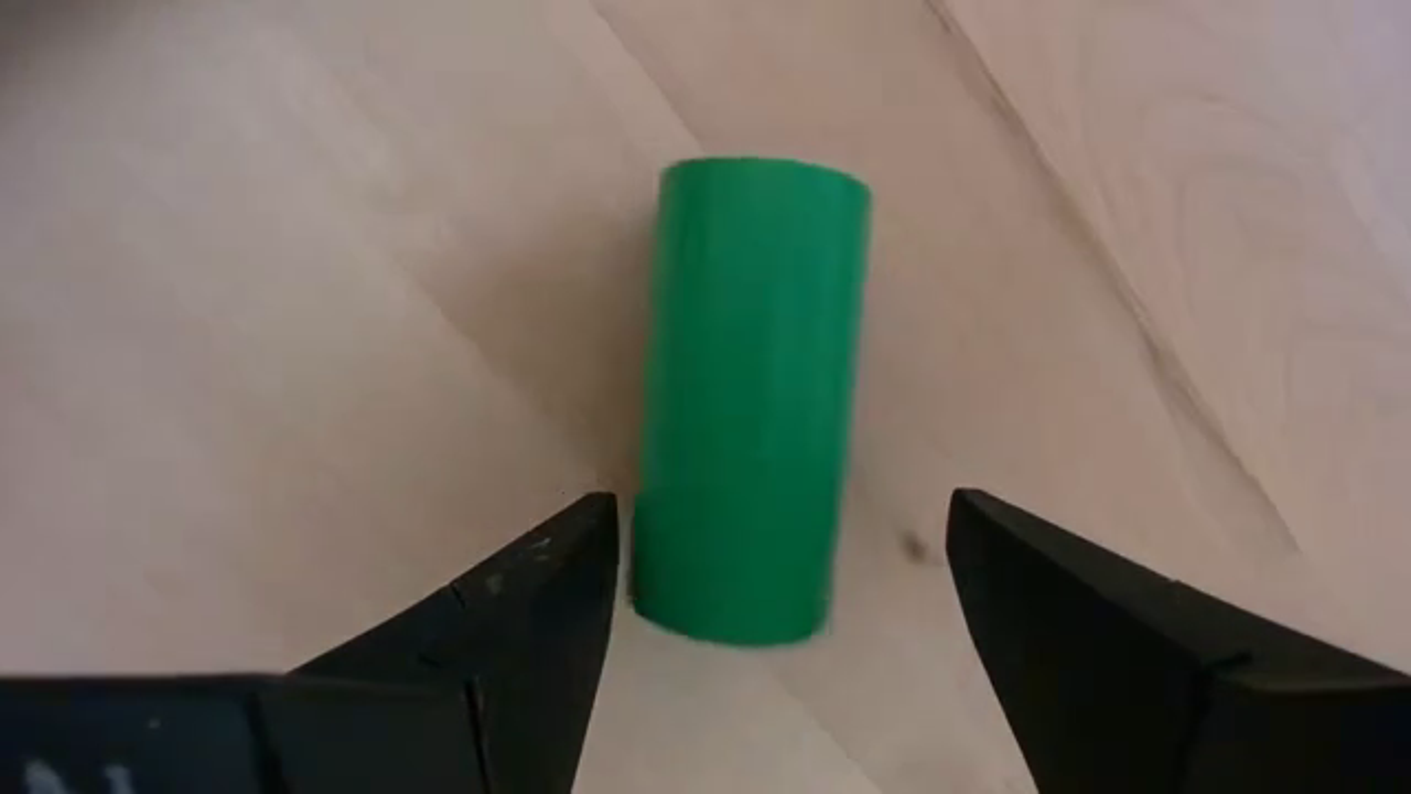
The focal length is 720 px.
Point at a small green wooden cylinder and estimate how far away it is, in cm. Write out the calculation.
Location: (750, 398)
Opposite edges: (725, 643), (769, 159)
Span in the image = √((769 - 725)² + (643 - 159)²) = 486 px
Actual span ≈ 6.1 cm
Distance = focal length × actual span / span in the image = 720 × 6.1 / 486 = 9.0 cm
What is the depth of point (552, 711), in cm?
7.7
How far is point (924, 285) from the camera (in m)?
0.114
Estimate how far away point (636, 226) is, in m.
0.103
